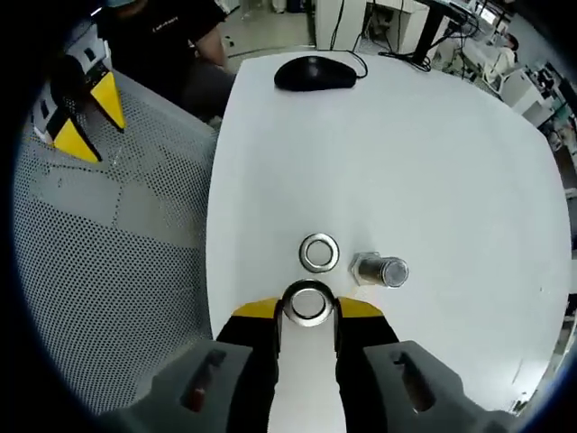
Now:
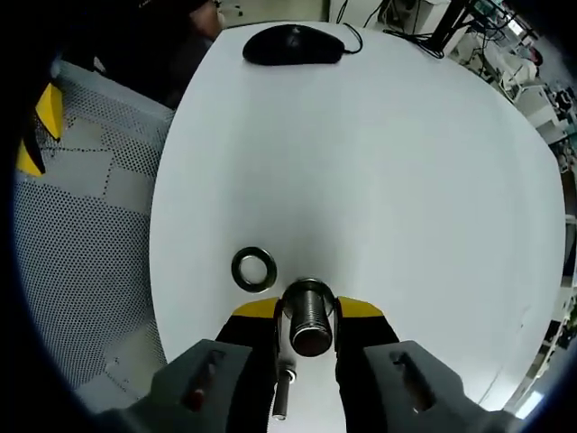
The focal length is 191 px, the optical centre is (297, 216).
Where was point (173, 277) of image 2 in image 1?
[235, 276]
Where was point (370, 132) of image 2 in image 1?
[387, 140]
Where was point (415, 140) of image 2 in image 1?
[419, 142]
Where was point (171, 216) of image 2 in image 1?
[231, 219]
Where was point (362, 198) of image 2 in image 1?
[391, 189]
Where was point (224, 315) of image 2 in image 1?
hidden
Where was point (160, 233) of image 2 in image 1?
[218, 236]
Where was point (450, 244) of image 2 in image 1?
[460, 217]
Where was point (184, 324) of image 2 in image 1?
hidden
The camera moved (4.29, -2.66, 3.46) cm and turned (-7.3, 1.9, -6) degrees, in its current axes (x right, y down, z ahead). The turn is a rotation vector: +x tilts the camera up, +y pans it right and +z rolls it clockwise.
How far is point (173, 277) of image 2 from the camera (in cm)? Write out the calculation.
Same point in image 1: (235, 276)
Lens distortion: too large to triangulate
Estimated depth ~ 14.0 cm
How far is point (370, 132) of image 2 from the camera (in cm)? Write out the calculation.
Same point in image 1: (387, 140)
Lens distortion: too large to triangulate
Estimated depth ~ 14.7 cm
